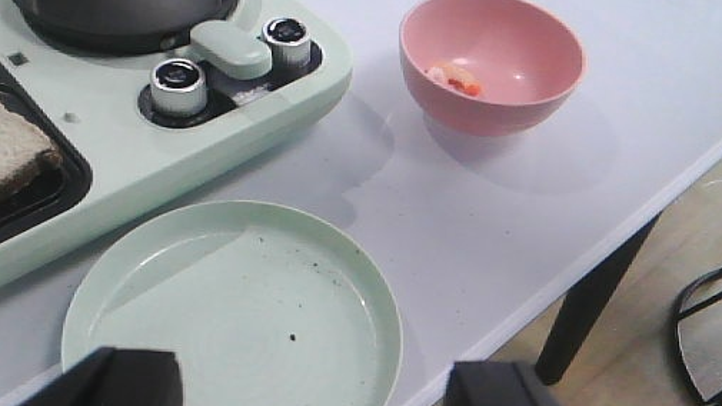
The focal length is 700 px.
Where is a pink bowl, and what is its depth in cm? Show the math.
Pixel: (526, 59)
Endpoints: (402, 63), (584, 63)
Span in pixels = 584 - 402 = 182 px
Real span ≈ 13.2 cm
Depth = focal length × real span / span in pixels = 700 × 13.2 / 182 = 50.8 cm
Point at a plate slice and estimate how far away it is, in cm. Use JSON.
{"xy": [276, 315], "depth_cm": 41.4}
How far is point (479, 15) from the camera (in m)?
0.551
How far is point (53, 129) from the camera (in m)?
0.416
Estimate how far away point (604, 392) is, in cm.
128.4
